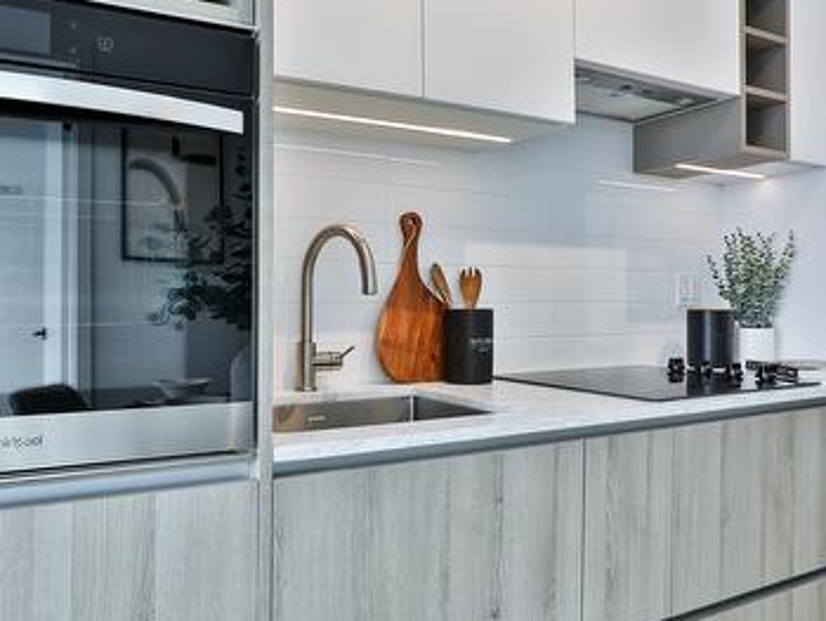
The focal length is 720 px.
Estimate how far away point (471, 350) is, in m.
1.868
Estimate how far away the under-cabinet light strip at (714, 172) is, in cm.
246.1
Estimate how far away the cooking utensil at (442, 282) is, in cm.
200.2
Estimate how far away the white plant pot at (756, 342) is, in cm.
241.8
